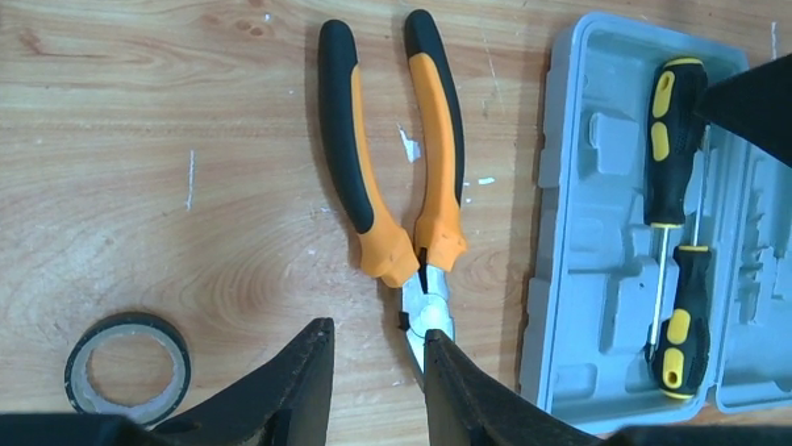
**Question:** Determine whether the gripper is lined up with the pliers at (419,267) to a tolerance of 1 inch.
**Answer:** no

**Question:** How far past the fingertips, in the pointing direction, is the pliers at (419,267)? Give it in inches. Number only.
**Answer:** 2.3

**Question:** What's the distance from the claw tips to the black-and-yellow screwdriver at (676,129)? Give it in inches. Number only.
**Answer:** 7.9

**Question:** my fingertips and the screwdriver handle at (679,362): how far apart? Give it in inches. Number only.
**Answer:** 8.2

